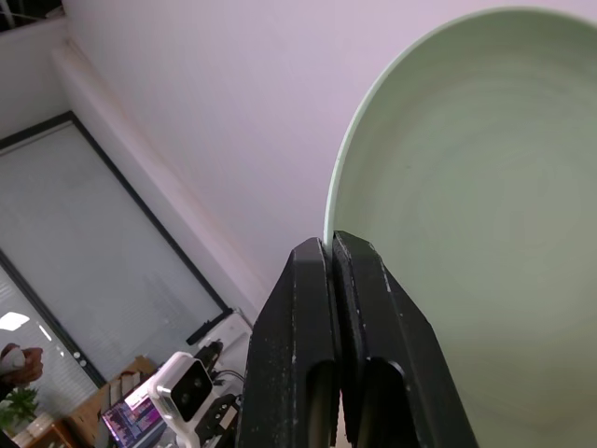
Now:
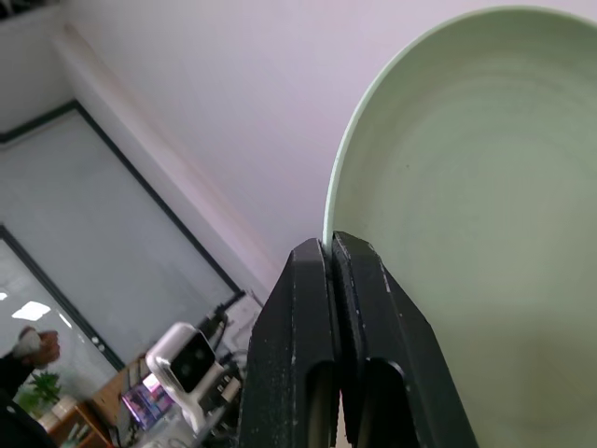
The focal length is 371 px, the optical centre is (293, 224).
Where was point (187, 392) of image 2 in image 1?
[186, 420]
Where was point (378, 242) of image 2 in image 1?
hidden
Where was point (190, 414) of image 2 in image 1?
[186, 441]
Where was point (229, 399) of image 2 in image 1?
[226, 426]
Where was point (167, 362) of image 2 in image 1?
[168, 391]
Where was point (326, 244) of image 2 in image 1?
on the gripper
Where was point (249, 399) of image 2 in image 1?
on the gripper
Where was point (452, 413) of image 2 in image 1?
on the gripper
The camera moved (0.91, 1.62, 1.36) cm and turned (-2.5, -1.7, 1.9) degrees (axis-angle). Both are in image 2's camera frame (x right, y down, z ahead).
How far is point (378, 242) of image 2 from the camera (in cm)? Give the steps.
In image 1: hidden, so can't triangulate
Estimated depth: about 11.9 cm
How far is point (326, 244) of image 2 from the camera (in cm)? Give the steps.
In image 1: it moves with the camera, so can't triangulate
Estimated depth: about 9.2 cm
